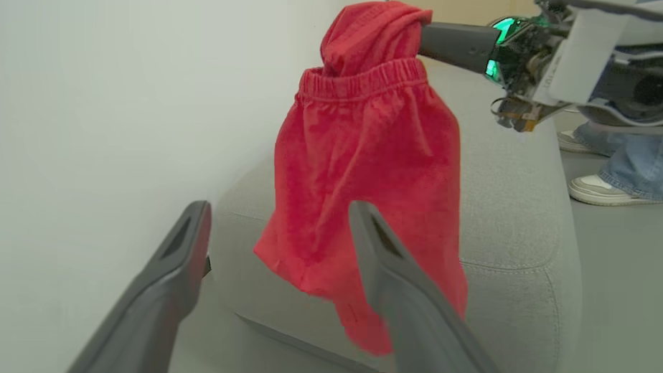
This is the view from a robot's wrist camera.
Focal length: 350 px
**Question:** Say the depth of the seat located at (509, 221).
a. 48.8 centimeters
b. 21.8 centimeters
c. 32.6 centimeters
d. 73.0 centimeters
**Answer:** a

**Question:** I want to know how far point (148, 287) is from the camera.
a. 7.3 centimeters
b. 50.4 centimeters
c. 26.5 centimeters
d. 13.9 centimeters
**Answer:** a

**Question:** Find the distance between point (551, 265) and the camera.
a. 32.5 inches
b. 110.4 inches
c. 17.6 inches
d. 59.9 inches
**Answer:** c

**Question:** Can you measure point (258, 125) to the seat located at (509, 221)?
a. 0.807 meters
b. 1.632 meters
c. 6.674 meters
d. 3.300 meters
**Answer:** a

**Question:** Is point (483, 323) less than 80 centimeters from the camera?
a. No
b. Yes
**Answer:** b

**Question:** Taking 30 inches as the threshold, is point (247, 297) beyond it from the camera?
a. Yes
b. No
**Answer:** b

